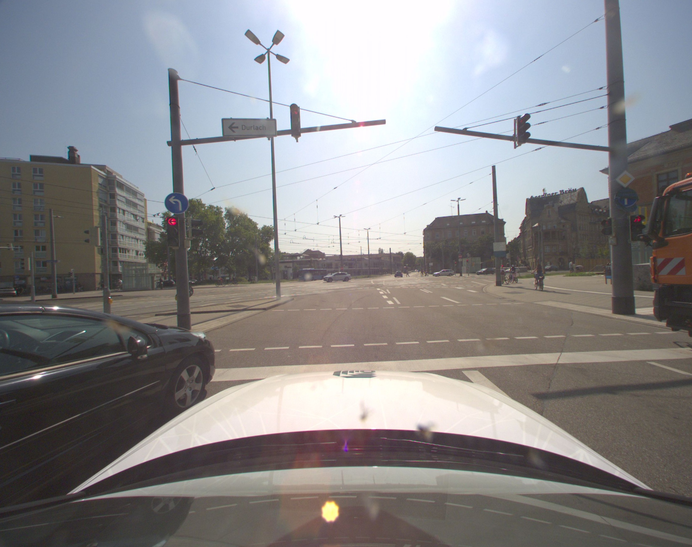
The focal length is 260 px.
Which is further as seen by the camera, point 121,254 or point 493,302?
point 121,254

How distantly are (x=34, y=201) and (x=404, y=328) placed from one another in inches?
2765

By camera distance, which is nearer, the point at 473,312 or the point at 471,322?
the point at 471,322

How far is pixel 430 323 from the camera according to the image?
759cm

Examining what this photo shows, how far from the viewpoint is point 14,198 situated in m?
44.7

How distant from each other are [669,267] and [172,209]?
35.8ft

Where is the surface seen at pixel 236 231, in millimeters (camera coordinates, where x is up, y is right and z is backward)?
(9597, -27717, -62862)

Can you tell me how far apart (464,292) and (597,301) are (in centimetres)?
736

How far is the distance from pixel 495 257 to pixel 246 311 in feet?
67.6

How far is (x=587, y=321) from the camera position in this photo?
296 inches

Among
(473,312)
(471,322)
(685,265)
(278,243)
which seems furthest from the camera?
(278,243)

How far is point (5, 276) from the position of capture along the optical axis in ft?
145

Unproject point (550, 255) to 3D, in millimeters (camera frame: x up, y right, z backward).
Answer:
(4844, 60189, -77908)

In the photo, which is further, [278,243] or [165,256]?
[165,256]

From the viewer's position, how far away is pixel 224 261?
2505 inches

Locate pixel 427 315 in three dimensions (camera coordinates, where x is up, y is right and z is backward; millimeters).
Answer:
(-1521, 2723, -9270)

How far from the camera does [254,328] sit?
738 centimetres

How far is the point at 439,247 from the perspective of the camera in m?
78.1

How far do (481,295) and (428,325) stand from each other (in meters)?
10.4

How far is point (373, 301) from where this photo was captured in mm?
14318

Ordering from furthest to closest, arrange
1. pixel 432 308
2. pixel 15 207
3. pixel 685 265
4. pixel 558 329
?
pixel 15 207, pixel 432 308, pixel 558 329, pixel 685 265

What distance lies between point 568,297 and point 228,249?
66.9 m

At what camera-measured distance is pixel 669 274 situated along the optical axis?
4409mm
